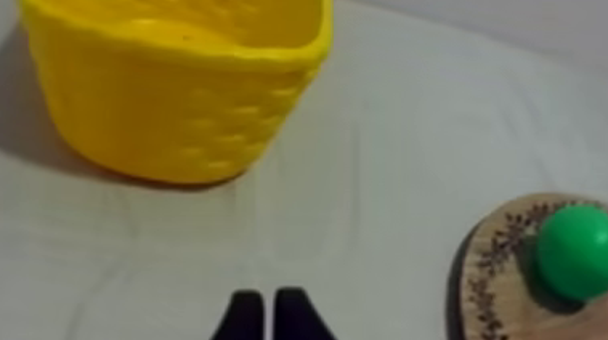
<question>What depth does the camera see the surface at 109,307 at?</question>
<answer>0.322m</answer>
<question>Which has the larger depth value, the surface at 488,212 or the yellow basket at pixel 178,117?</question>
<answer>the surface at 488,212</answer>
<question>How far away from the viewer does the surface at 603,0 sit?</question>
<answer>0.718m</answer>
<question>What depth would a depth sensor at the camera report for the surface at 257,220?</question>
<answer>0.409m</answer>
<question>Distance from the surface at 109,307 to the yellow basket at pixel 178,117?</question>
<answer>0.117m</answer>
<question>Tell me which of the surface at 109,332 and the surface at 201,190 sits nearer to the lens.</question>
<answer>the surface at 109,332</answer>
